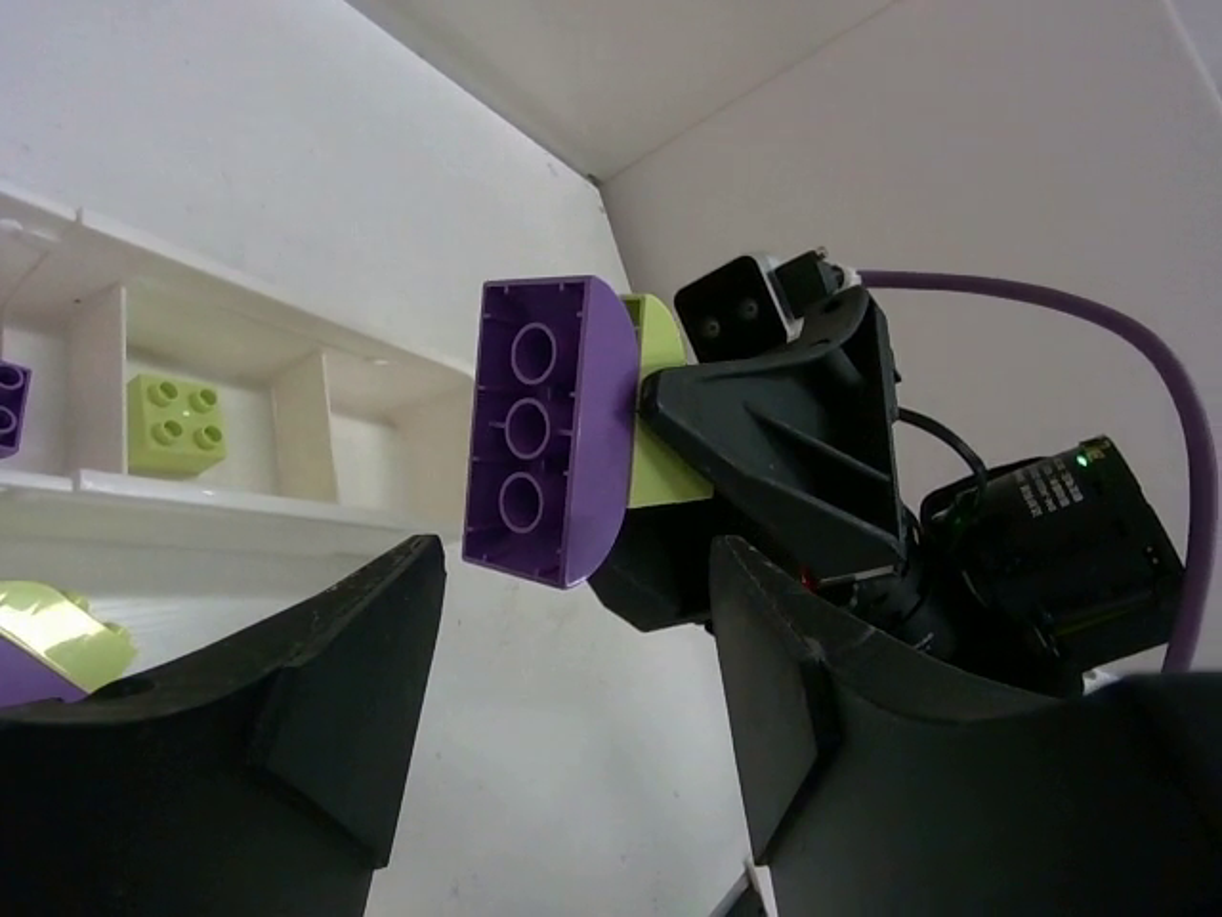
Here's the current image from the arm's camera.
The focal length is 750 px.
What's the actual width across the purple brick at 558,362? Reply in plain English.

A grasp on the purple brick at 558,362 requires a jaw opening of about 3 cm.

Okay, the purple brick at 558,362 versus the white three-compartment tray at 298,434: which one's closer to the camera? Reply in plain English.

The purple brick at 558,362 and the white three-compartment tray at 298,434 differ in depth, and the closer of them is the purple brick.

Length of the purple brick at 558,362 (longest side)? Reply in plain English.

The estimated length of the purple brick at 558,362 is 6 cm.

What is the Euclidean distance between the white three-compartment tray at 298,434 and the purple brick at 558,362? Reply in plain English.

Going straight from the white three-compartment tray at 298,434 to the purple brick at 558,362 covers 22 cm.

